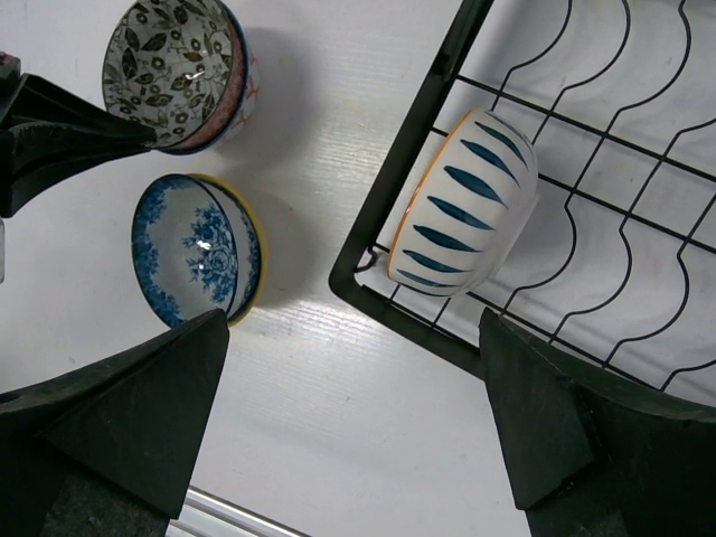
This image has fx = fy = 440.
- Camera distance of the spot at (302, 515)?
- About 39.0 cm from the camera.
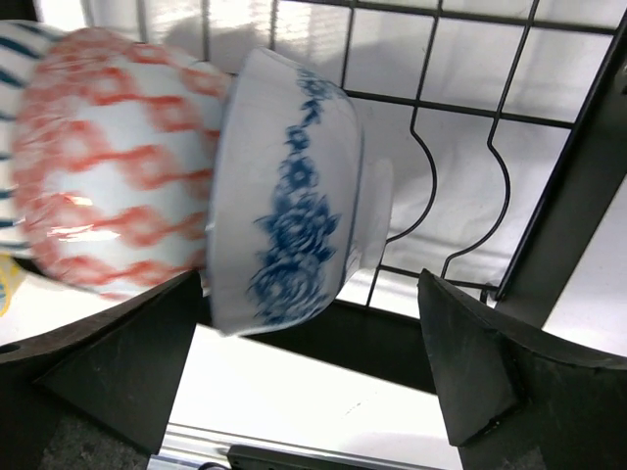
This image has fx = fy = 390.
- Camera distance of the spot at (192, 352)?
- About 34.4 cm from the camera.
